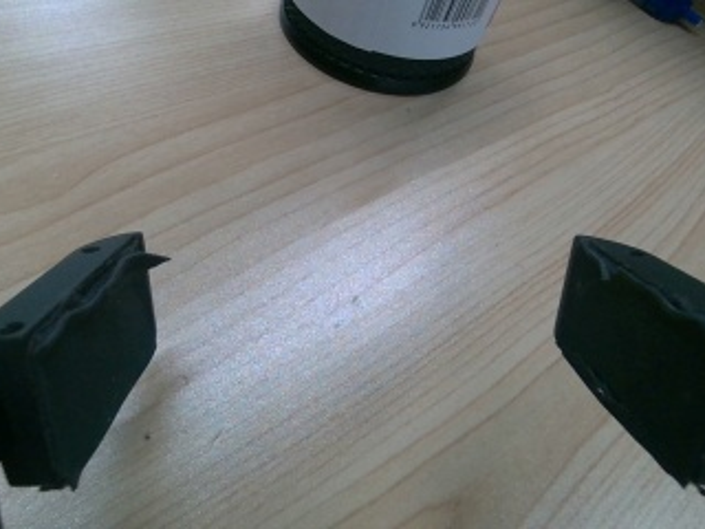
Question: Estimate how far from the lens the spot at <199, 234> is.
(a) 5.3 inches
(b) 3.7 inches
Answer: a

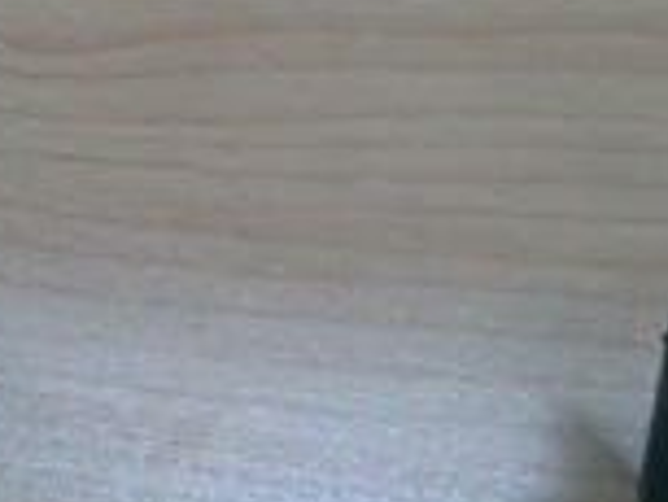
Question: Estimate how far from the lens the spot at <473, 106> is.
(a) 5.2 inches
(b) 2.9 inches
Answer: a

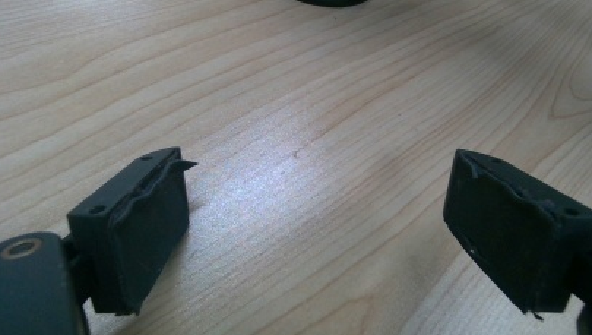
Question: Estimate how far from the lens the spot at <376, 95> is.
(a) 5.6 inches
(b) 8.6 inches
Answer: a

